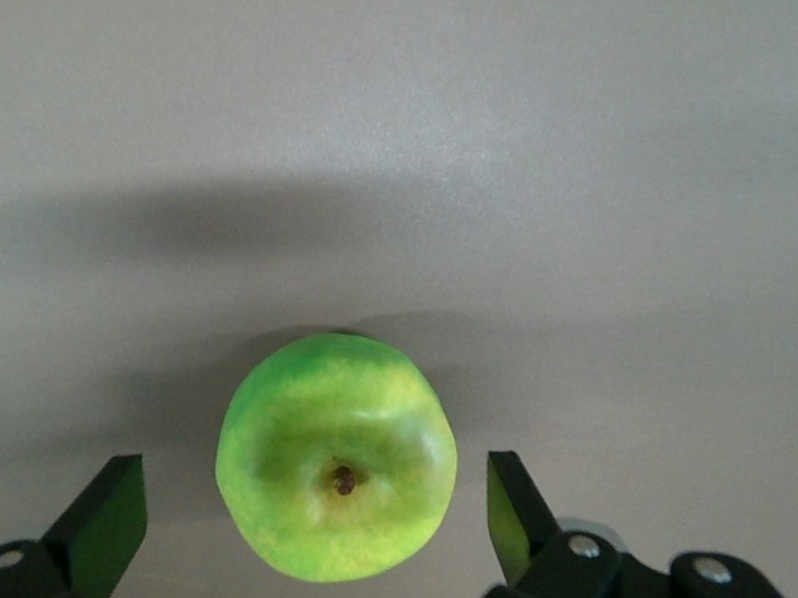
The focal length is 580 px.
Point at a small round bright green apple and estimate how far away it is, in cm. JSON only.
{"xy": [339, 454], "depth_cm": 18.4}
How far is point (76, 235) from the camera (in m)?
0.234
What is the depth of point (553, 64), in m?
0.237
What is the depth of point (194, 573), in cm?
25.0
